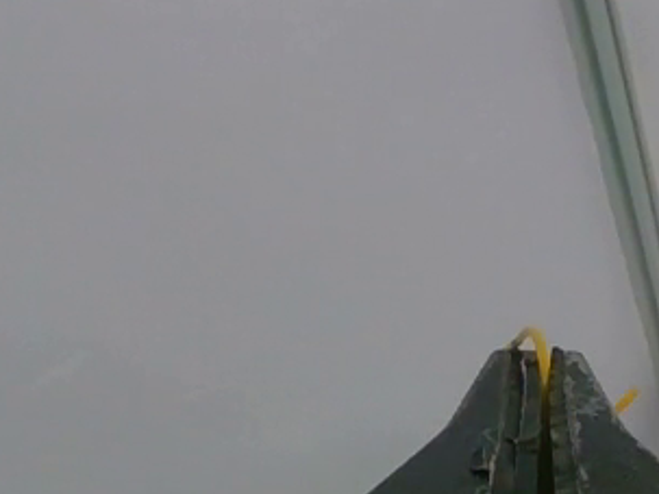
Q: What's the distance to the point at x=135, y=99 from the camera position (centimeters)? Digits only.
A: 40.1
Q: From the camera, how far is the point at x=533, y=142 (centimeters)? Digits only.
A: 63.5
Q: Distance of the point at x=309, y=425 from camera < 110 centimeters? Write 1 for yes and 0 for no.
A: 1
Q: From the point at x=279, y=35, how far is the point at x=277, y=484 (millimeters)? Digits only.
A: 210
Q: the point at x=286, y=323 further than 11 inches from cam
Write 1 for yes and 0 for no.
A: 1
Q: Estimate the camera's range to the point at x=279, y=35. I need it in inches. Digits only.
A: 17.9
